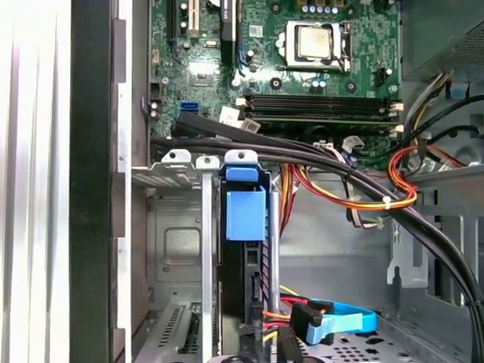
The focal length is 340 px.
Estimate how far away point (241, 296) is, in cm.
18.3
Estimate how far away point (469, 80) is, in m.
0.342
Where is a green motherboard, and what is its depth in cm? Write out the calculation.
Location: (189, 69)
Opposite edges: (151, 67), (398, 67)
Apparent size = 398 - 151 = 247 px
True size: about 24.5 cm
Depth = focal length * true size / apparent size = 340 * 24.5 / 247 = 33.7 cm
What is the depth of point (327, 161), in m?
0.263
